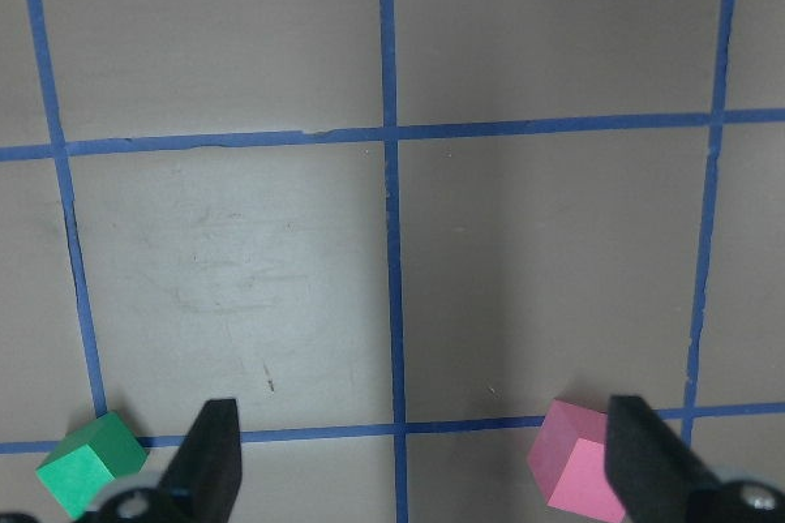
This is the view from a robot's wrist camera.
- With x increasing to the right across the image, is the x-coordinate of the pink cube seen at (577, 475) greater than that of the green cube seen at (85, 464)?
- yes
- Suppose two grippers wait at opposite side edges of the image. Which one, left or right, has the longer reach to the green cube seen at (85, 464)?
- right
